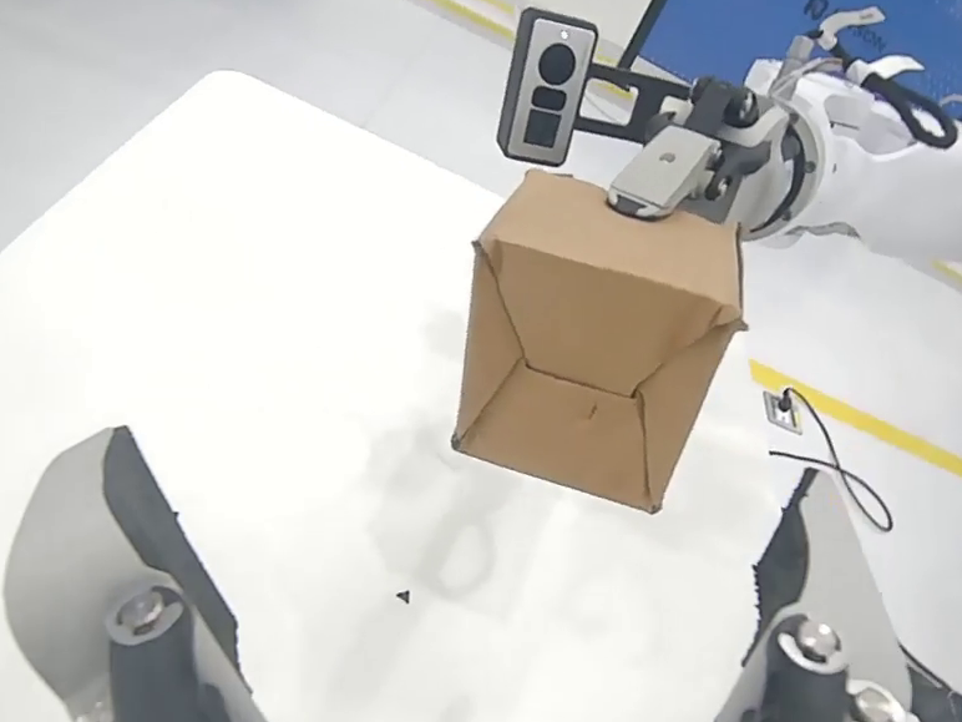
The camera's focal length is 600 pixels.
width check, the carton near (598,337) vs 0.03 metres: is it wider yes
